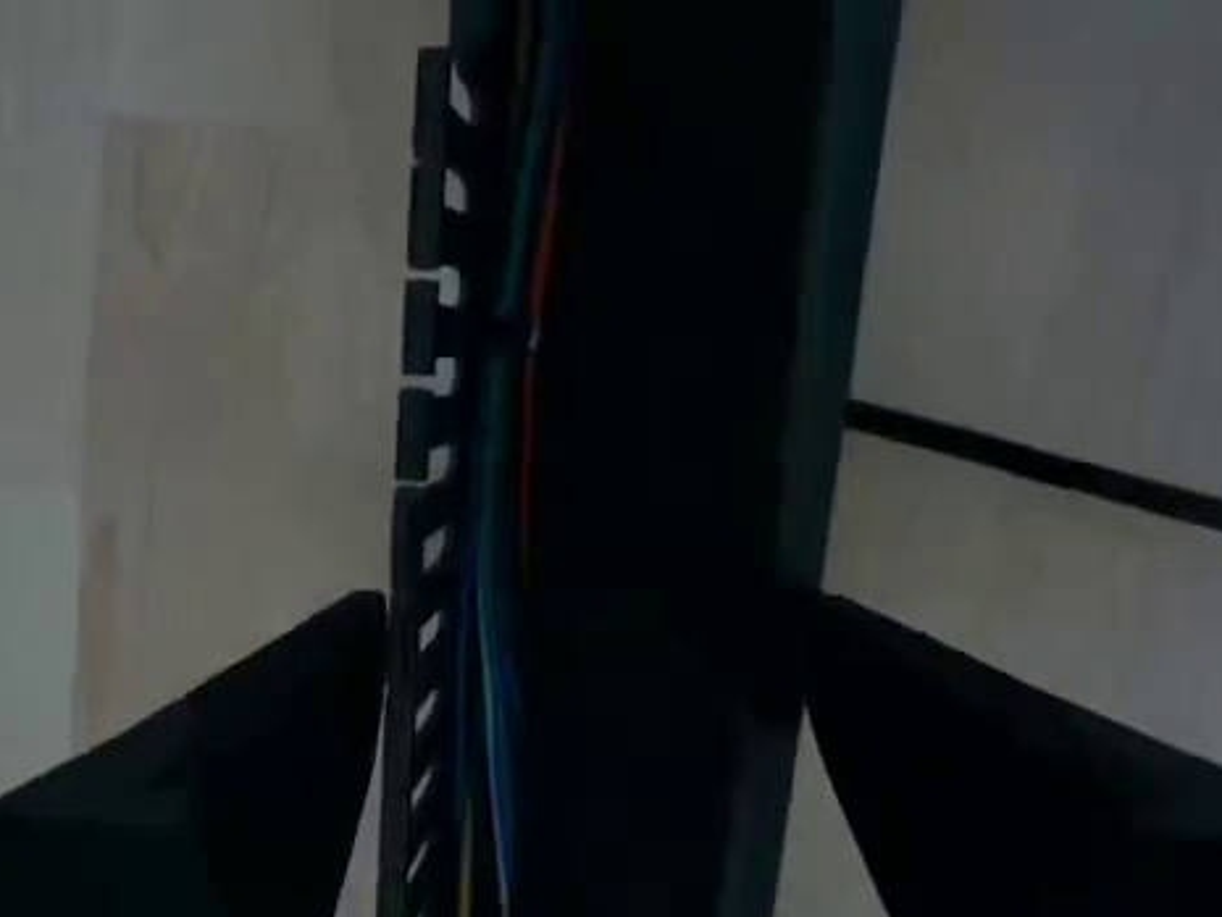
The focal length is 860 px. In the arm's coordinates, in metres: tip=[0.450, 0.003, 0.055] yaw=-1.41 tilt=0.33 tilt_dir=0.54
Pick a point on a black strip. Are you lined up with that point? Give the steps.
Black strip: at (1152, 497)
Going straight down, the gripper lands at: (603, 559)
Error right in the picture ≈ 0.094 m
Error up in the picture ≈ 0.013 m
Picture right, in the arm's axes = (cos(yaw), sin(yaw)) = (cos(-1.41), sin(-1.41)) = (0.160, -0.987)
Picture up, in the arm's axes = (-sin(yaw), cos(yaw)) = (0.987, 0.160)
Move = error right × picture right + error up × picture up = 0.094 × (0.160, -0.987) + 0.013 × (0.987, 0.160) = (0.028, -0.091) m
Goal = tip + move = (0.450, 0.003) + (0.028, -0.091) = (0.478, -0.088) m
Length of the move = √(0.028² + (-0.091)²) = 0.095 m
Lined up (within 0.02 m)? 0.095 ≥ 0.02, so no
